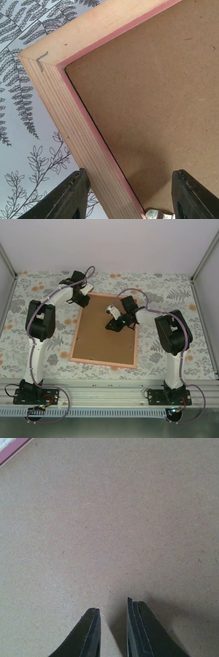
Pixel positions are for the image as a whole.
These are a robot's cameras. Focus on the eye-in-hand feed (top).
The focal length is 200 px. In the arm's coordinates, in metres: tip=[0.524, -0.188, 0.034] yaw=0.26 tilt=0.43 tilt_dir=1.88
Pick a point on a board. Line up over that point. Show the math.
Board: at (214, 100)
Where the gripper would land: (130, 168)
Gap right in the picture ≈ 0.048 m
Gap up in the picture ≈ 0.039 m
Picture right, in the arm's axes = (cos(yaw), sin(yaw)) = (cos(0.26), sin(0.26)) = (0.966, 0.257)
Picture up, in the arm's axes = (-sin(yaw), cos(yaw)) = (-0.257, 0.966)
Move = gap right × picture right + gap up × picture up = 0.048 × (0.966, 0.257) + 0.039 × (-0.257, 0.966) = (0.036, 0.050) m
Target = tip + move = (0.524, -0.188) + (0.036, 0.050) = (0.560, -0.138) m
Distance to move = √(0.036² + 0.050²) = 0.062 m
Already lined up (within 0.02 m)? 0.062 ≥ 0.02, so no
